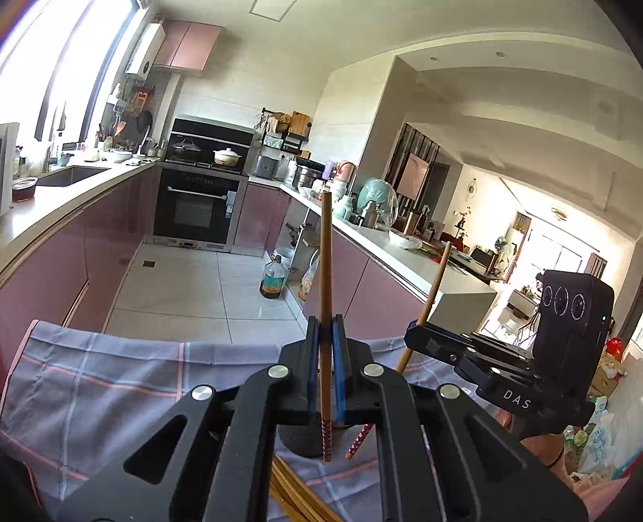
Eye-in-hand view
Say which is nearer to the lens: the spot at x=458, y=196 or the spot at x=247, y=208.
The spot at x=247, y=208
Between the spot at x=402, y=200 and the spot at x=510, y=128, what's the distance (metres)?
Approximately 2.18 meters
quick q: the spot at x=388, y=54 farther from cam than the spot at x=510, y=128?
No
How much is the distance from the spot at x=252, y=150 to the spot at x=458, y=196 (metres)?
Approximately 3.85 meters
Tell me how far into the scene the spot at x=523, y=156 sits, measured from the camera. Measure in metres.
Approximately 2.24 meters
